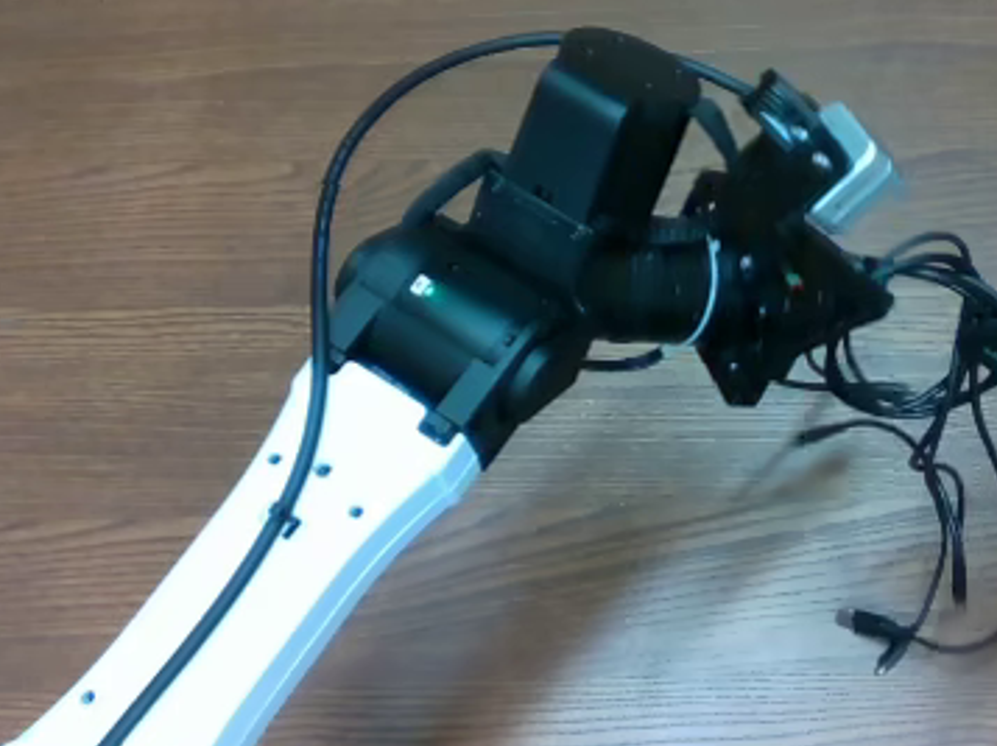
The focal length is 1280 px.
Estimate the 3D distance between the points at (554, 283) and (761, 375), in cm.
11.1
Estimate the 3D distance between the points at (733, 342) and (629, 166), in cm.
11.4
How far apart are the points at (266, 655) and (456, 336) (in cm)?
12.1
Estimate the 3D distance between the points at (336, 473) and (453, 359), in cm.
5.5
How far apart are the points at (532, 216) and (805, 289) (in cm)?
12.6
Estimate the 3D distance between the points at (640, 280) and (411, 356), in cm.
11.9
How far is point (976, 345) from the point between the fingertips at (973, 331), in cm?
0.8
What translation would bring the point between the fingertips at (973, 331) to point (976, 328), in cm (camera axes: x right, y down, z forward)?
-0.1, -0.1, -0.9
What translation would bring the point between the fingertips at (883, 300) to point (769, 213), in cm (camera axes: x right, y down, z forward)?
-6.0, -3.8, -4.8
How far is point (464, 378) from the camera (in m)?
0.437
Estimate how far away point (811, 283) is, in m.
0.539
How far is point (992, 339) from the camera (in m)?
0.645
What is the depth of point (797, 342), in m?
0.601
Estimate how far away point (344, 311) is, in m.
0.446
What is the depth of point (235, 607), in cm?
40.9
